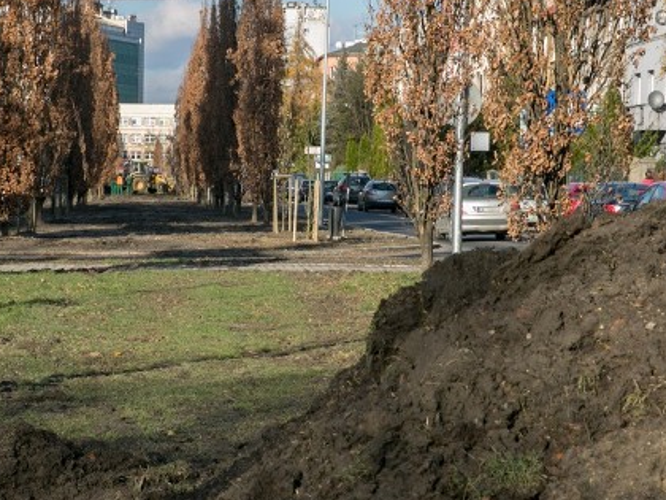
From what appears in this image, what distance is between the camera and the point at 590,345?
5.91 meters

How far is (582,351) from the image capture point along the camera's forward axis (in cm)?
587

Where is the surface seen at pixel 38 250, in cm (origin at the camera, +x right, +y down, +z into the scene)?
(-636, 0, 3428)

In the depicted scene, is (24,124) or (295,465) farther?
(24,124)

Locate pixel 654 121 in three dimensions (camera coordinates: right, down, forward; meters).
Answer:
(13.12, -5.25, 64.44)

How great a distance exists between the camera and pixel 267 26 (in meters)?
51.9

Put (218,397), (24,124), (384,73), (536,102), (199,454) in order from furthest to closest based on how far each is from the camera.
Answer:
(24,124) → (384,73) → (536,102) → (218,397) → (199,454)

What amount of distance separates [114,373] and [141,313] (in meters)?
5.41

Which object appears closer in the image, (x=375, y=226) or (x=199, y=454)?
(x=199, y=454)

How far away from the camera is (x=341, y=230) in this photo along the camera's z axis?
146ft

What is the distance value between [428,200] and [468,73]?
246 centimetres

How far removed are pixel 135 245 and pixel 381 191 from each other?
3413cm

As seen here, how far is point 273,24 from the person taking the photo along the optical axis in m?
52.0

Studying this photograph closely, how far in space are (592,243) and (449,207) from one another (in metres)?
22.7

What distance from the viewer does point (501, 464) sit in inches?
211

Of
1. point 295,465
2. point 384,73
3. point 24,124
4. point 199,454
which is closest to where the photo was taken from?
point 295,465

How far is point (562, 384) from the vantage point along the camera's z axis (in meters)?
5.69

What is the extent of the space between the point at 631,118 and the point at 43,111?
27371mm

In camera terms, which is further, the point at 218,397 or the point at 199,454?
the point at 218,397

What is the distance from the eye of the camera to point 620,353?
19.0 feet

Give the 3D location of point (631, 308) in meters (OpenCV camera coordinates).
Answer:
(1.14, 0.22, 6.03)

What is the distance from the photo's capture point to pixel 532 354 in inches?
232

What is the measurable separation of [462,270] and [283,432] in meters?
1.08
